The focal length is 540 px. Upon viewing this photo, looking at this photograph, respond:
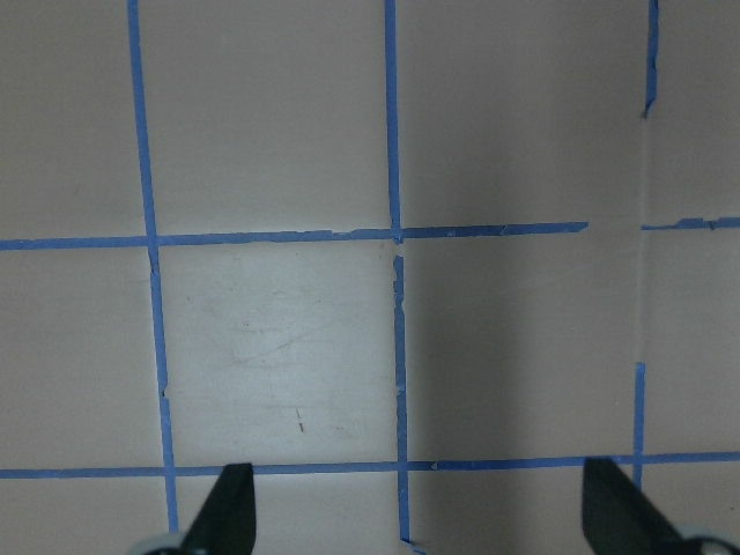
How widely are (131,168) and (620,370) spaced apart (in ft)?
1.712

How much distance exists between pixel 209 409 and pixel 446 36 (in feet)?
1.419

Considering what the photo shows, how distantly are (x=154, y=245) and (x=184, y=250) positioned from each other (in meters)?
0.030

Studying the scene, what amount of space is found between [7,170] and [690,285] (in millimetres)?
677

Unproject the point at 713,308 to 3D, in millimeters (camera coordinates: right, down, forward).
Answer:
(338, 28, 530)

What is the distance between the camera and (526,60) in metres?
0.502

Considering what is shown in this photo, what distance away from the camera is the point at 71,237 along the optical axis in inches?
20.71

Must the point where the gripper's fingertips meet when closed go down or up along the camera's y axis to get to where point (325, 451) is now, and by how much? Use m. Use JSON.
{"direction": "down", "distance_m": 0.119}

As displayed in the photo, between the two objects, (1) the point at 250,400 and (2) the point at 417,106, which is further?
(1) the point at 250,400

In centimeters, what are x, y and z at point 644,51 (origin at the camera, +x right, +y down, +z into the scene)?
(25.4, -21.4, 50.0)

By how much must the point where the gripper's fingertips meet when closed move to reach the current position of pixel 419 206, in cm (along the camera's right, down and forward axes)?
(3.2, -12.9, 36.0)

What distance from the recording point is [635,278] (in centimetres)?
52.7

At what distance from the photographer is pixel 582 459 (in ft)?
1.807

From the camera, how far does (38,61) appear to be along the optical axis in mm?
505

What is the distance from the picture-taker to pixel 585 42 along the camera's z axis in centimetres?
49.9

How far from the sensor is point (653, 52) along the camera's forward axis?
0.500 meters

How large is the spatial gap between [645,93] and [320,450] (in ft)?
1.548

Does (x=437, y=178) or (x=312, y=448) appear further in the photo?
(x=312, y=448)

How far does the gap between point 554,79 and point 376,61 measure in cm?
16.8

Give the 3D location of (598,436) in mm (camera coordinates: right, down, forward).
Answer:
(230, 160, 548)

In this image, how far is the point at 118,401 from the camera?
547mm

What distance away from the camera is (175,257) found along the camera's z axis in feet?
1.732

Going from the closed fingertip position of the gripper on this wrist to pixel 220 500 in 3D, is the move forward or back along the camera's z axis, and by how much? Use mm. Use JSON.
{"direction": "back", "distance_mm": 36}

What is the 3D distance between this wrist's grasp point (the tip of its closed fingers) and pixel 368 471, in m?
0.419
